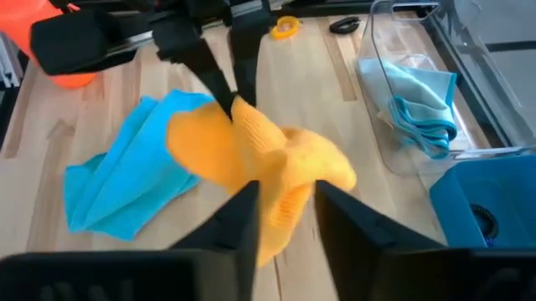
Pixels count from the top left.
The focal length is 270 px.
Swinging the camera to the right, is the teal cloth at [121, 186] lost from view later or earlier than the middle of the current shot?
earlier

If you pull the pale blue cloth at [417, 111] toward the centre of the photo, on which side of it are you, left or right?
left

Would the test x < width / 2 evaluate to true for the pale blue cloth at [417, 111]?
no

